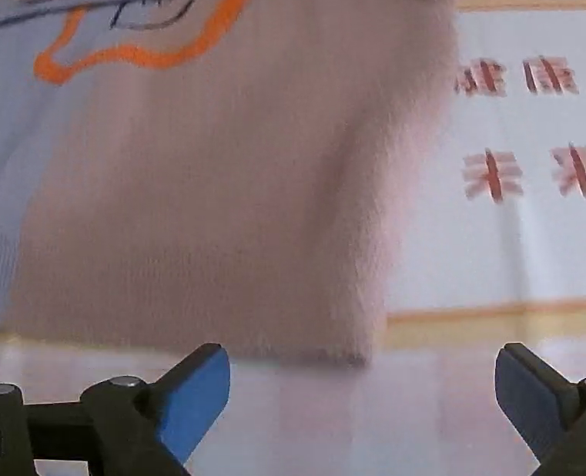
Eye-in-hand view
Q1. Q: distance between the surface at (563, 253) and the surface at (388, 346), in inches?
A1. 2.8

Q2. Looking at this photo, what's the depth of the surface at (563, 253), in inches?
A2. 7.4

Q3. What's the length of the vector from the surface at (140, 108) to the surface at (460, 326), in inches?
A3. 7.2

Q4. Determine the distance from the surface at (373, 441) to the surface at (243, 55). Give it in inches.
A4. 8.0

